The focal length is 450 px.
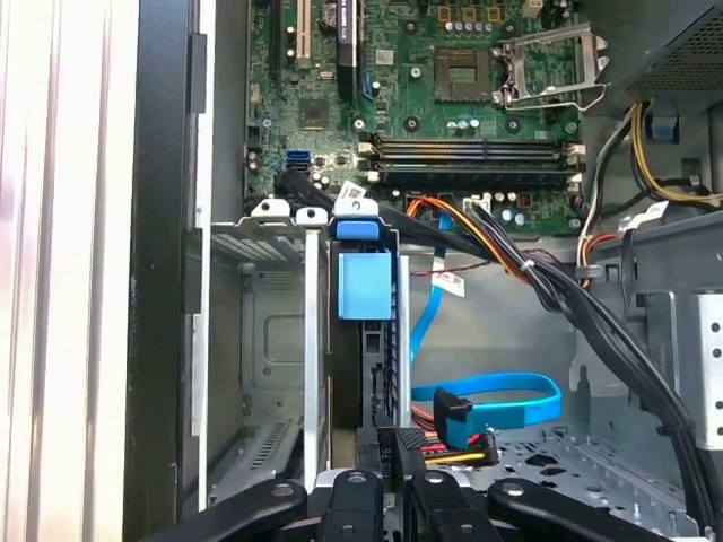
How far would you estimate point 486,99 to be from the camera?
32.8 cm

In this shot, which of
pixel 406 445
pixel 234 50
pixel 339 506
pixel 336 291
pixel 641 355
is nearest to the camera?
pixel 339 506

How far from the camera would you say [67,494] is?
155mm

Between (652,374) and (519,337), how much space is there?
12.6cm

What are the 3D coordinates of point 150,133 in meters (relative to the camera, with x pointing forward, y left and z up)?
(0.162, 0.076, 0.052)

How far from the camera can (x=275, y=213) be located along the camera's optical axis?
0.579ft

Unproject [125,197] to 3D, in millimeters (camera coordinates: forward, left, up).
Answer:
(161, 84, 29)

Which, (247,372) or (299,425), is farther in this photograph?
(247,372)

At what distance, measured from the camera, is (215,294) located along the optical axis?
25.7 centimetres

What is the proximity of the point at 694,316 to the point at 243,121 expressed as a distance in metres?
0.286

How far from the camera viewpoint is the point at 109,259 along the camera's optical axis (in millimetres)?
160

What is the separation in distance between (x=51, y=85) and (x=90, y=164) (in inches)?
1.33

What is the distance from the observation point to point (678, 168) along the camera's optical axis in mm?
340

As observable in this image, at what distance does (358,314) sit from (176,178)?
0.084 metres

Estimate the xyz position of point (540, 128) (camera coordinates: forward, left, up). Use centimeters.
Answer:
(32.9, -13.4, 11.0)

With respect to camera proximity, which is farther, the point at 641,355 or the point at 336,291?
the point at 641,355

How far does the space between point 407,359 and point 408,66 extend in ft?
0.785

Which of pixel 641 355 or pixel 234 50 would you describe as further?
pixel 234 50

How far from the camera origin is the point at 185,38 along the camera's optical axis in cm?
16.5

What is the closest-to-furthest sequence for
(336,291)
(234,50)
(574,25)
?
(336,291) → (234,50) → (574,25)

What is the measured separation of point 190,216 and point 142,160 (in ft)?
0.084

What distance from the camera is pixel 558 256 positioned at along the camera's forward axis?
13.06 inches

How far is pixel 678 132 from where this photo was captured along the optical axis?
0.342 metres
